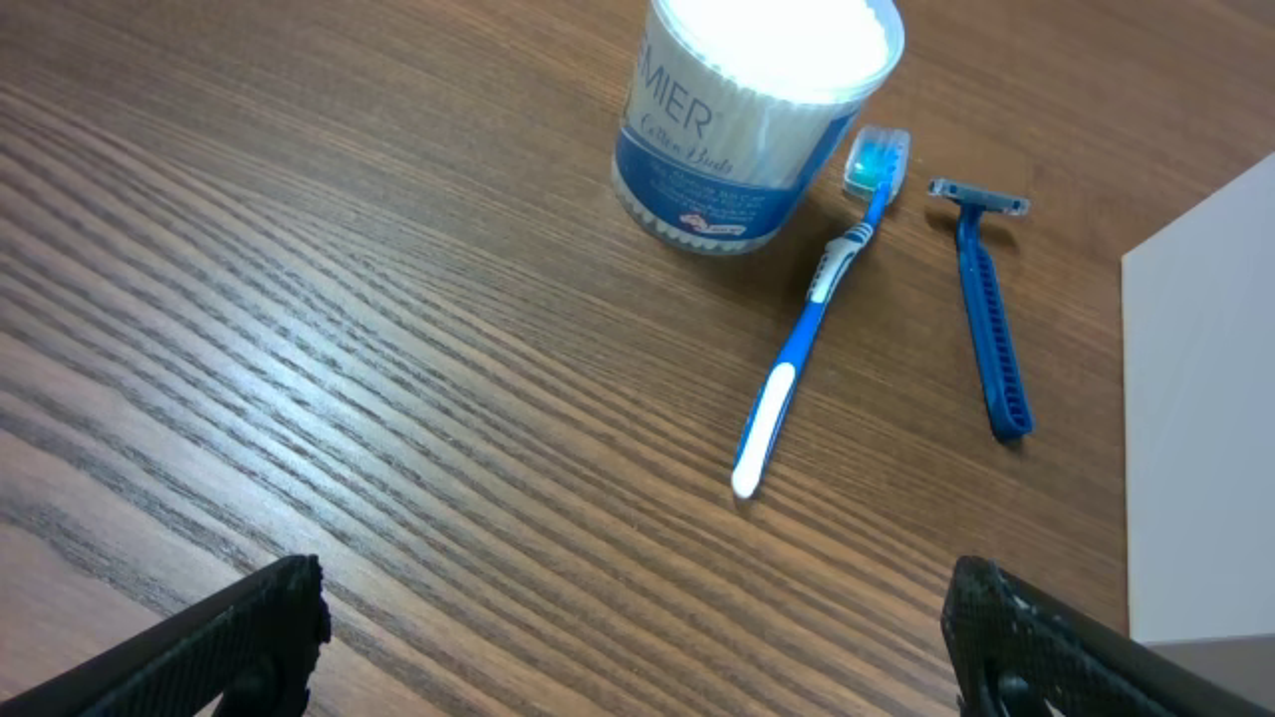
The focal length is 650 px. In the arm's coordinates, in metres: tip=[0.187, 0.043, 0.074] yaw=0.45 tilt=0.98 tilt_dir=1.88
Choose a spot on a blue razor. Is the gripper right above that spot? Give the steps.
Blue razor: at (977, 200)
Spot straight below the gripper: (561, 645)
Gap right in the picture ~ 0.162 m
Gap up in the picture ~ 0.177 m
Picture right, in the arm's axes = (cos(yaw), sin(yaw)) = (cos(0.45), sin(0.45)) = (0.900, 0.435)
Picture up, in the arm's axes = (-sin(yaw), cos(yaw)) = (-0.435, 0.900)
Move = gap right * picture right + gap up * picture up = 0.162 * (0.900, 0.435) + 0.177 * (-0.435, 0.900) = (0.069, 0.230) m
Target = tip + move = (0.187, 0.043) + (0.069, 0.230) = (0.256, 0.273) m
Length of the move = sqrt(0.069**2 + 0.230**2) = 0.240 m
Lined up (within 0.02 m)? 0.240 >= 0.02, so no
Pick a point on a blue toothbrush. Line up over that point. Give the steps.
Blue toothbrush: at (879, 152)
Spot straight below the gripper: (561, 645)
Gap right in the picture ~ 0.124 m
Gap up in the picture ~ 0.201 m
Picture right, in the arm's axes = (cos(yaw), sin(yaw)) = (cos(0.45), sin(0.45)) = (0.900, 0.435)
Picture up, in the arm's axes = (-sin(yaw), cos(yaw)) = (-0.435, 0.900)
Move = gap right * picture right + gap up * picture up = 0.124 * (0.900, 0.435) + 0.201 * (-0.435, 0.900) = (0.024, 0.235) m
Target = tip + move = (0.187, 0.043) + (0.024, 0.235) = (0.211, 0.278) m
Length of the move = sqrt(0.024**2 + 0.235**2) = 0.236 m
Lined up before moving (within 0.02 m)? 0.236 >= 0.02, so no
